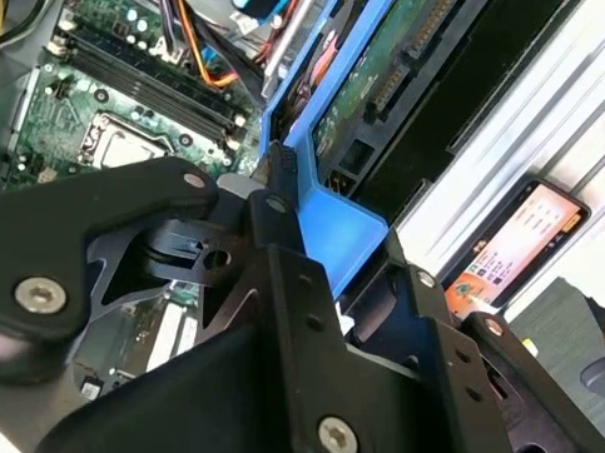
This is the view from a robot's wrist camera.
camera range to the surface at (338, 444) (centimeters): 6.4
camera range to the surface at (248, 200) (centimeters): 11.2
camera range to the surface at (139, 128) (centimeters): 41.0
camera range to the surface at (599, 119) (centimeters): 43.6
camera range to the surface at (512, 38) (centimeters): 12.1
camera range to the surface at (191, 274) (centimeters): 10.6
